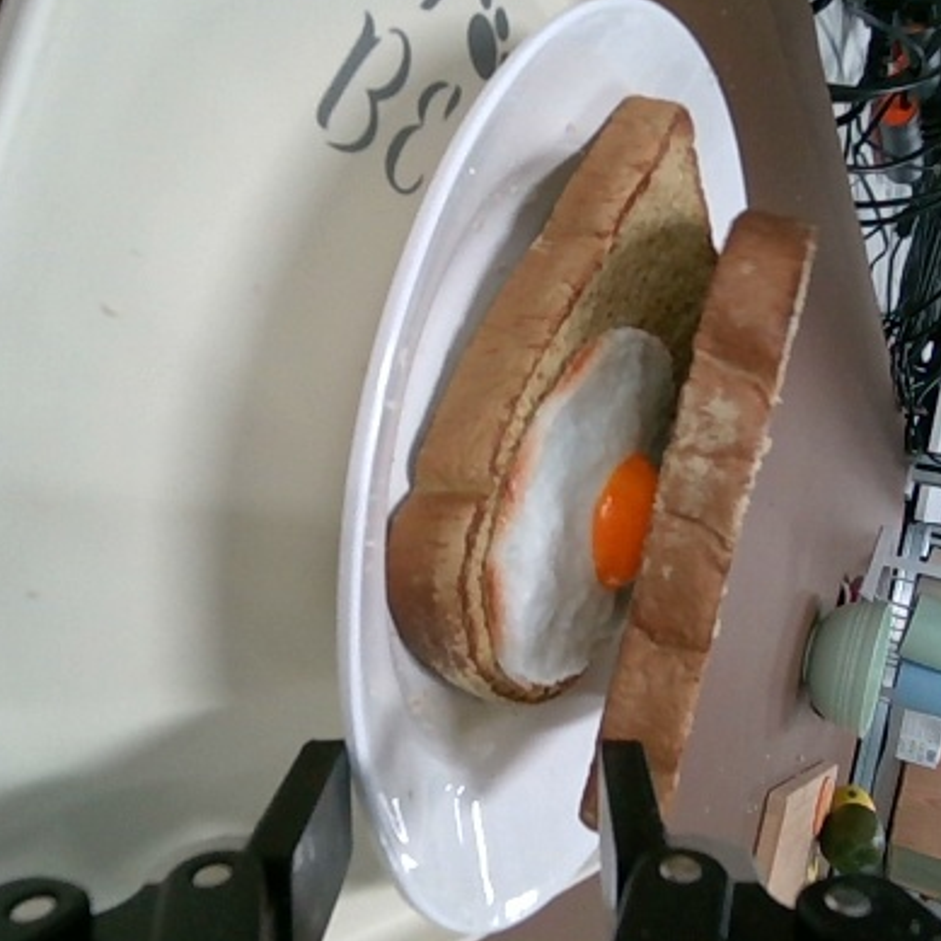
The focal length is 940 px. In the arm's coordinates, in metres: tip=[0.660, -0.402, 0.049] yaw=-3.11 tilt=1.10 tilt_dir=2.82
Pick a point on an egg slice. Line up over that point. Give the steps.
Egg slice: pixel (589, 511)
Spot straight below the gripper: (376, 751)
Error right in the picture: about 0.076 m
Error up in the picture: about 0.017 m
Picture right, in the arm's axes = (cos(yaw), sin(yaw)) = (cos(-3.11), sin(-3.11)) = (-1.000, -0.032)
Picture up, in the arm's axes = (-sin(yaw), cos(yaw)) = (0.032, -1.000)
Move = error right * picture right + error up * picture up = 0.076 * (-1.000, -0.032) + 0.017 * (0.032, -1.000) = (-0.075, -0.019) m
Goal = tip + move = (0.660, -0.402) + (-0.075, -0.019) = (0.585, -0.421) m
Length of the move = sqrt((-0.075)^2 + (-0.019)^2) = 0.077 m
Lined up to begin with (within 0.02 m)? 0.077 >= 0.02, so no
